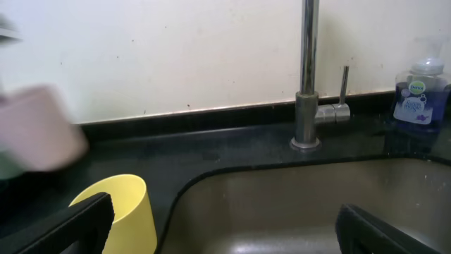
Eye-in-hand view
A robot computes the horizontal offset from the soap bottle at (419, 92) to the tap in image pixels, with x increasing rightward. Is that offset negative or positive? negative
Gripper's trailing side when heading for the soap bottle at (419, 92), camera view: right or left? left
